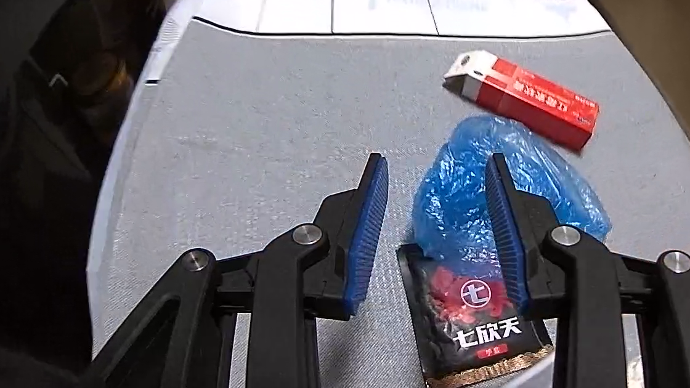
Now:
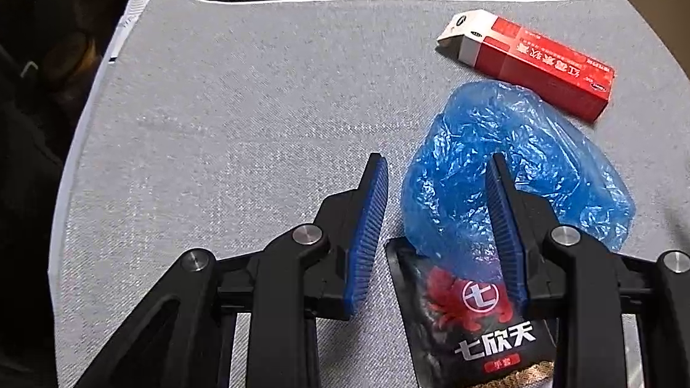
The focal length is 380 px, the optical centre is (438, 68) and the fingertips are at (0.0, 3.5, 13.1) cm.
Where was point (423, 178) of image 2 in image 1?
[431, 194]
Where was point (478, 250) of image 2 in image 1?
[474, 254]
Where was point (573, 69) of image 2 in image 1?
[562, 104]
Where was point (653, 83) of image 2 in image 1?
[638, 116]
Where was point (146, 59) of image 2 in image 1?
[184, 84]
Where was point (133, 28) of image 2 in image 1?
[171, 54]
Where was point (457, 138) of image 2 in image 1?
[459, 163]
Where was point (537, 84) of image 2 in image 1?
[529, 117]
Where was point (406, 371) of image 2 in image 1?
[411, 355]
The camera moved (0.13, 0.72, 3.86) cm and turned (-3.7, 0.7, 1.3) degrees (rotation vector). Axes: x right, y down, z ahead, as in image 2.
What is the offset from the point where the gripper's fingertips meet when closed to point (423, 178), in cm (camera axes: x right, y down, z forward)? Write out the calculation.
Same point in image 1: (431, 194)
Lens distortion: too large to triangulate
Estimated depth: about 14.3 cm
Right of the camera: about -0.6 cm
Down from the camera: about 4.3 cm
From the fingertips = (right, down, depth) - fingertips = (-0.6, 4.3, 14.3) - (0.0, 3.5, 13.1) = (-0.6, 0.8, 1.2) cm
Between the fingers? maybe
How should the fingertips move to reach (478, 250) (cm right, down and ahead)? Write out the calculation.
Same point in image 1: (474, 254)
Lens distortion: too large to triangulate
Estimated depth: about 12.7 cm
Right of the camera: about 1.4 cm
Down from the camera: about 6.7 cm
From the fingertips = (right, down, depth) - fingertips = (1.4, 6.7, 12.7) - (0.0, 3.5, 13.1) = (1.4, 3.2, -0.4) cm
Between the fingers? no
